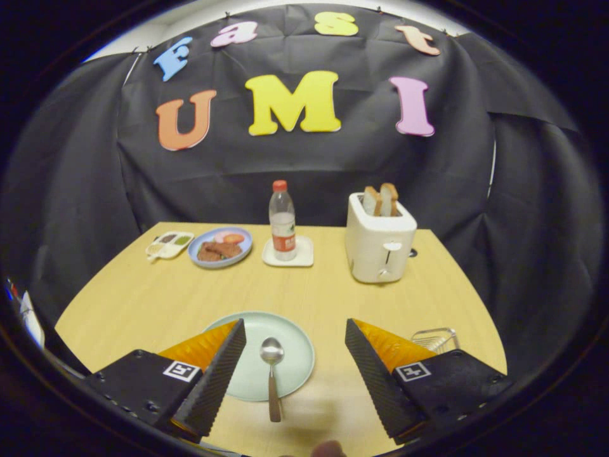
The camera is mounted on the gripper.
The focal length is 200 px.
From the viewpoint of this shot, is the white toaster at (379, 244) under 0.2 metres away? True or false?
false
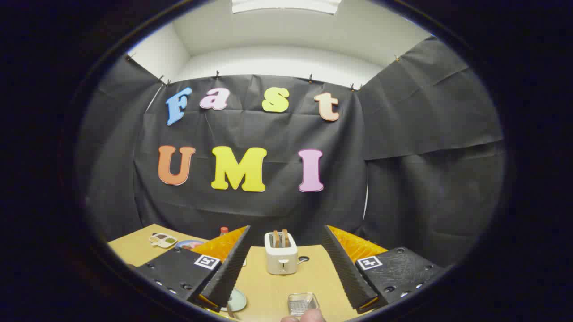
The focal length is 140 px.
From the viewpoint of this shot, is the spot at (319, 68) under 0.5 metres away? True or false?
false
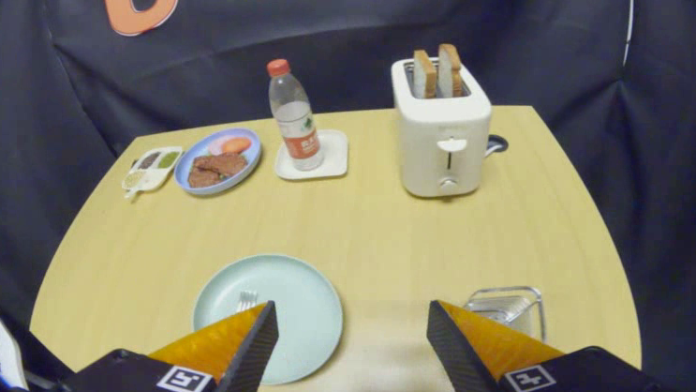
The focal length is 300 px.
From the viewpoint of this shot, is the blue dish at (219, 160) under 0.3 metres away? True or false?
false
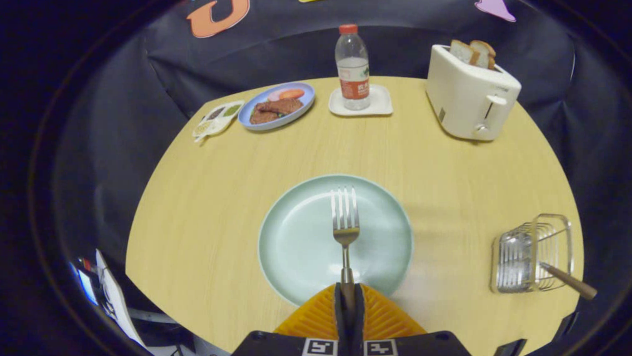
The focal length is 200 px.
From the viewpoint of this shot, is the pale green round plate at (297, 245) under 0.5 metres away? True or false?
true
